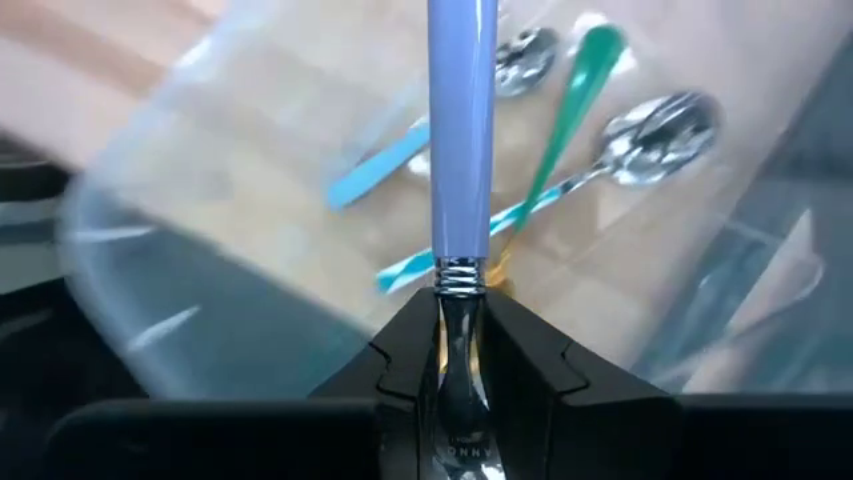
up/down in my cam frame to face the green-handled spoon seen at (x=603, y=44)
Answer in a sentence.
In the camera picture, the jaws need to travel toward the green-handled spoon seen at (x=603, y=44) by going up.
Is the metal spoon seen at (x=664, y=132) higher or lower than the gripper's aim point in the wrist camera, and by what distance in inches? Answer in a sentence.
From the hand camera's perspective, the metal spoon seen at (x=664, y=132) is offset from the gripper centerline by 1 inch up.
How far past the fingertips, in the pointing direction, is the green-handled spoon seen at (x=603, y=44) in inches? Answer in a sentence.
In the gripper's forward direction, the gap from the tips to the green-handled spoon seen at (x=603, y=44) measures 6 inches.
Estimate how far the metal spoon seen at (x=664, y=132) sits to the left or right of the gripper tips. In inches, please. Answer in a sentence.
The lateral offset of the metal spoon seen at (x=664, y=132) from the gripper fingertips is 5 inches right.
